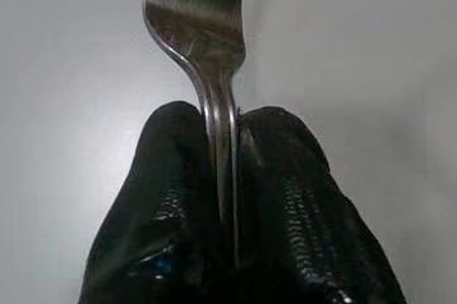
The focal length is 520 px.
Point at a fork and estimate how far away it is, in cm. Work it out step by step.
Location: (194, 18)
Endpoints: (157, 43), (245, 47)
Apparent span = sqrt((245 - 157)^2 + (47 - 43)^2) = 88 px
Real span: about 2.0 cm
Depth = focal length * real span / apparent span = 520 * 2.0 / 88 = 11.8 cm
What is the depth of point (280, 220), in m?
0.068
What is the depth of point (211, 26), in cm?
11.6
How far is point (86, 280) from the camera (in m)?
0.065
